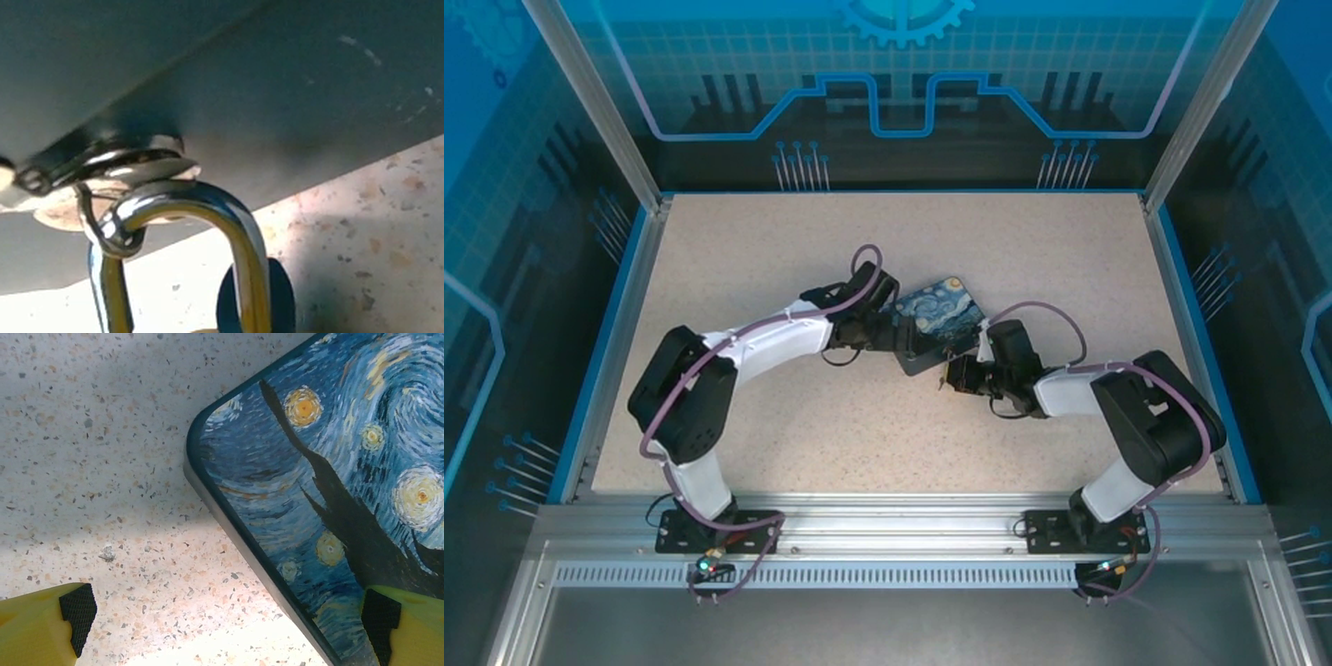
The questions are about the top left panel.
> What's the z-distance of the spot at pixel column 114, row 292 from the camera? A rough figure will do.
Depth: 8 centimetres.
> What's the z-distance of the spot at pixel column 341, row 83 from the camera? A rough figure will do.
Depth: 6 centimetres.
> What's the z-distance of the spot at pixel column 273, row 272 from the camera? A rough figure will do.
Depth: 8 centimetres.
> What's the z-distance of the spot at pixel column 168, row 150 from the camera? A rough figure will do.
Depth: 7 centimetres.
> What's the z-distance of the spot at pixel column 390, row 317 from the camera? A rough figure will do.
Depth: 9 centimetres.
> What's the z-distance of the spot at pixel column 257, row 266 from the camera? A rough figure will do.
Depth: 7 centimetres.
